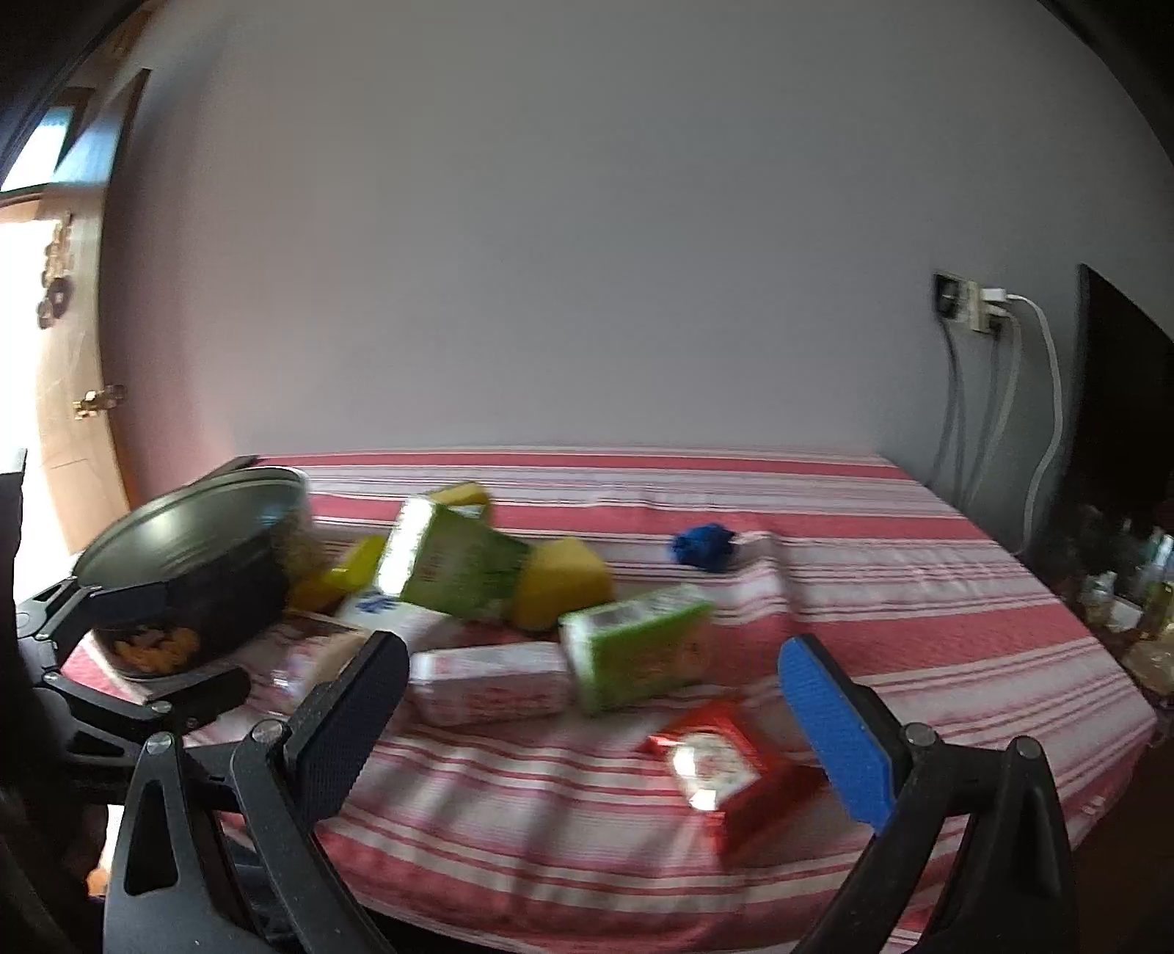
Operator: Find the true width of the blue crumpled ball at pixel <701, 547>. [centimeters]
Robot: 3.4 centimeters
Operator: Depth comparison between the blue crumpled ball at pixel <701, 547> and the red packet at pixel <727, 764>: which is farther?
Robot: The blue crumpled ball
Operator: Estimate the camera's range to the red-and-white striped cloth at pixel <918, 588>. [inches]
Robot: 10.7 inches
